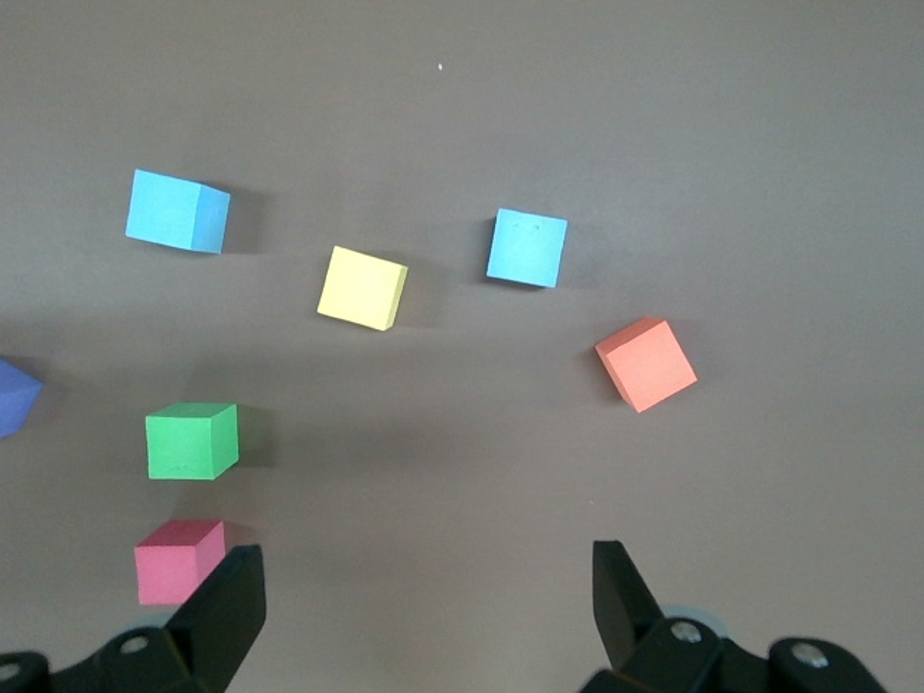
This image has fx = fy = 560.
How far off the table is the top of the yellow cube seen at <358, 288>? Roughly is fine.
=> Its top is 6 cm up.
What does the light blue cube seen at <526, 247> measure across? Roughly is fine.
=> Roughly 6 cm.
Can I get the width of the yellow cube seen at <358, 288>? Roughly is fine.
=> I'd estimate 7 cm.
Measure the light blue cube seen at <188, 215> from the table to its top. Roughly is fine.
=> It stands 6 cm high.
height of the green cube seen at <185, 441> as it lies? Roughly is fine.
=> I'd say 6 cm.
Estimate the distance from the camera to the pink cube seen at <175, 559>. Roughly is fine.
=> It's roughly 52 cm from the lens.
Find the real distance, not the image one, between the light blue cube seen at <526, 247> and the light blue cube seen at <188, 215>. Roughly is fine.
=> Around 30 cm, point to point.
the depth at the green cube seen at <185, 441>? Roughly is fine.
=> Approximately 51 cm.
